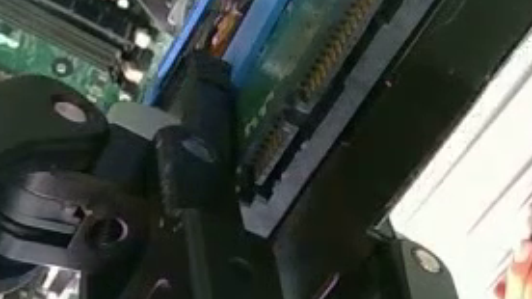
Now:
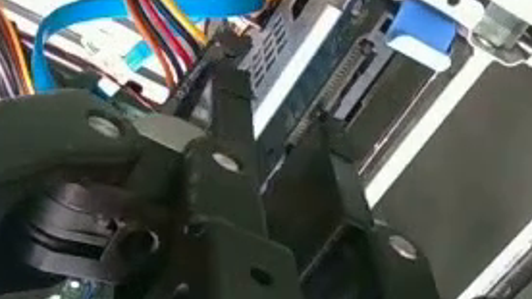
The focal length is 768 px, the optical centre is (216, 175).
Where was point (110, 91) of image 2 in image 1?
out of view
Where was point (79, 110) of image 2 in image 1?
on the gripper
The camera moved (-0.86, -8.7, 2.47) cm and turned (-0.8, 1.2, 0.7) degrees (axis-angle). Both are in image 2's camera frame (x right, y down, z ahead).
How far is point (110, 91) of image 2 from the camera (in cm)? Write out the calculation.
Match in image 1: out of view, so can't triangulate
Estimated depth ~ 30.8 cm
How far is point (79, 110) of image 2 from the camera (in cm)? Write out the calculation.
Match in image 1: it moves with the camera, so can't triangulate
Estimated depth ~ 11.2 cm
